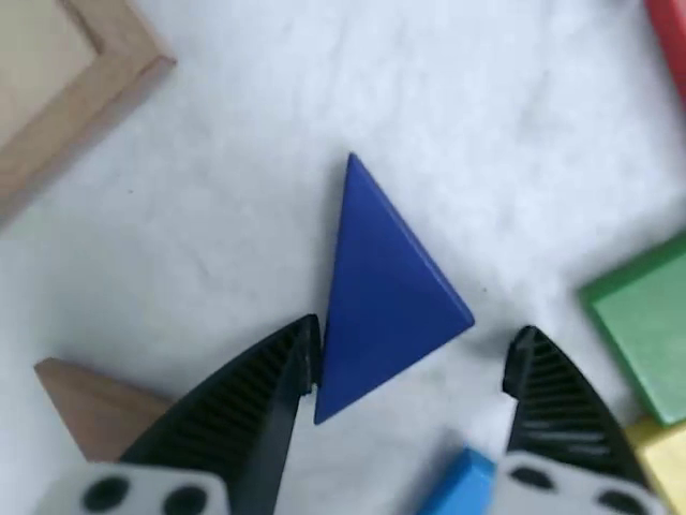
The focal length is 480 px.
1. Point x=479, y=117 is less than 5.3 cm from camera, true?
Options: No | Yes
No
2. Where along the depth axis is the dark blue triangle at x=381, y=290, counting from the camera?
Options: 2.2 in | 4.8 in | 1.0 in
4.8 in
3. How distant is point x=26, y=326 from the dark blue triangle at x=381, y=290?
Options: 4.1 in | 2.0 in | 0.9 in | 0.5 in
4.1 in
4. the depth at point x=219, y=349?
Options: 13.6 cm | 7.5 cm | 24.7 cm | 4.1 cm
13.6 cm
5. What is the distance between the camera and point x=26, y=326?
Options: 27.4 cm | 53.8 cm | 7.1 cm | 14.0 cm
14.0 cm
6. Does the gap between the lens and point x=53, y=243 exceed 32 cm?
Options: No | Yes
No
